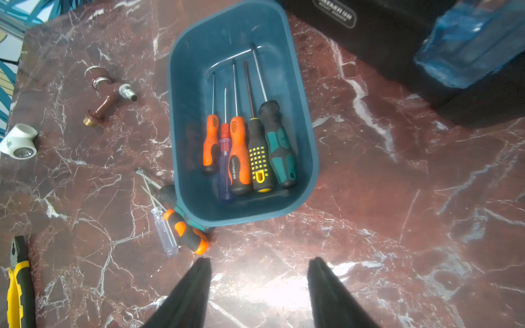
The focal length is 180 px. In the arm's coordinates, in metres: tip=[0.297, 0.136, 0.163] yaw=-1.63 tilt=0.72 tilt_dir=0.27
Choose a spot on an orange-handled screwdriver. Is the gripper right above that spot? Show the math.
Orange-handled screwdriver: at (212, 149)
Spot straight below the gripper: (292, 229)
Gap right in the picture: about -0.105 m
Gap up in the picture: about 0.100 m
Picture right, in the arm's axes = (cos(yaw), sin(yaw)) = (cos(-1.63), sin(-1.63)) = (-0.059, -0.998)
Picture up, in the arm's axes = (-sin(yaw), cos(yaw)) = (0.998, -0.059)
Move = gap right * picture right + gap up * picture up = -0.105 * (-0.059, -0.998) + 0.100 * (0.998, -0.059) = (0.106, 0.099) m
New position = tip + move = (0.297, 0.136) + (0.106, 0.099) = (0.403, 0.235) m
Length of the move = sqrt(0.106^2 + 0.099^2) = 0.145 m
Lined up (within 0.02 m)? 0.145 >= 0.02, so no
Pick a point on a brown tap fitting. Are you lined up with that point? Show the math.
Brown tap fitting: at (110, 89)
Spot straight below the gripper: (292, 229)
Gap right in the picture: about -0.329 m
Gap up in the picture: about 0.226 m
Picture right, in the arm's axes = (cos(yaw), sin(yaw)) = (cos(-1.63), sin(-1.63)) = (-0.059, -0.998)
Picture up, in the arm's axes = (-sin(yaw), cos(yaw)) = (0.998, -0.059)
Move = gap right * picture right + gap up * picture up = -0.329 * (-0.059, -0.998) + 0.226 * (0.998, -0.059) = (0.245, 0.315) m
New position = tip + move = (0.297, 0.136) + (0.245, 0.315) = (0.542, 0.451) m
Length of the move = sqrt(0.245^2 + 0.315^2) = 0.399 m
Lined up (within 0.02 m)? 0.399 >= 0.02, so no
